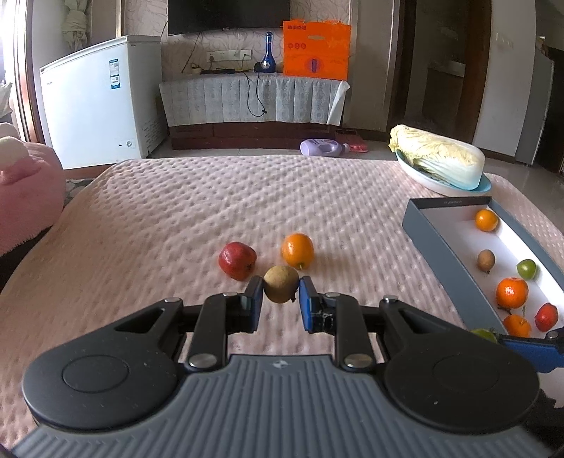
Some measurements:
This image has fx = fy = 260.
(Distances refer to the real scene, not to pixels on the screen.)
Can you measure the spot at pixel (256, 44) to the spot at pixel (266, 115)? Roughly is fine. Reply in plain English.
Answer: approx 0.7 meters
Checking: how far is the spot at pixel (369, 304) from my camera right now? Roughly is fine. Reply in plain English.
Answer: Roughly 0.2 meters from the viewpoint.
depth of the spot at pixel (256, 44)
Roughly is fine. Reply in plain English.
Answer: Close to 1.7 meters.
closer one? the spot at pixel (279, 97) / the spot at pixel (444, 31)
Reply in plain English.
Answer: The spot at pixel (279, 97) is the nearer one.
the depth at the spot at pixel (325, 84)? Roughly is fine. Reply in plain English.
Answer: Around 1.5 meters.
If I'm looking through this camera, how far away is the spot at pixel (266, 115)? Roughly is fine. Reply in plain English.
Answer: 1.6 meters, roughly.
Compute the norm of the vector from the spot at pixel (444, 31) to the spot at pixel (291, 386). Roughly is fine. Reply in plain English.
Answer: 4.0 meters
